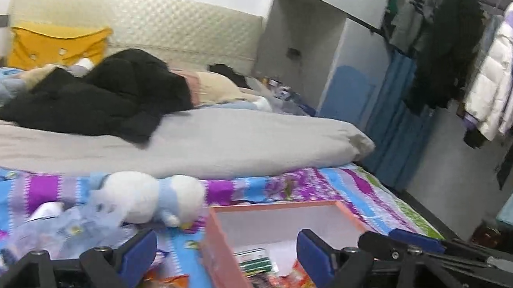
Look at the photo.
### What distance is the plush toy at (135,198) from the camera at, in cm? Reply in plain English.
The z-distance from the camera to the plush toy at (135,198) is 57 centimetres.

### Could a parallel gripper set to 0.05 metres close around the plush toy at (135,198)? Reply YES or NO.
NO

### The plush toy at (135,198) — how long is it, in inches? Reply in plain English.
At full length, the plush toy at (135,198) measures close to 10 inches.

